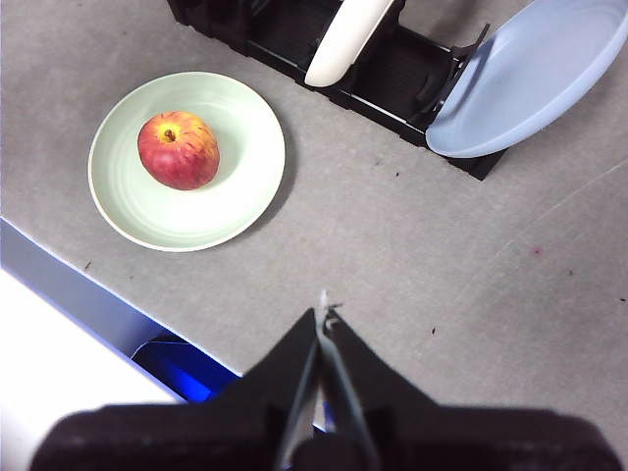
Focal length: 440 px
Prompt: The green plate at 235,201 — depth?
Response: Its depth is about 45.4 cm.

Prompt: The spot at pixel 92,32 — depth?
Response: Its depth is about 52.0 cm.

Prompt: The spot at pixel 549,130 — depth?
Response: Its depth is about 48.0 cm.

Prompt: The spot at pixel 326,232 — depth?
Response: Its depth is about 45.2 cm.

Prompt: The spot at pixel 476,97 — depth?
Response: Its depth is about 43.6 cm.

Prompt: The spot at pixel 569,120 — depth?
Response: Its depth is about 48.4 cm.

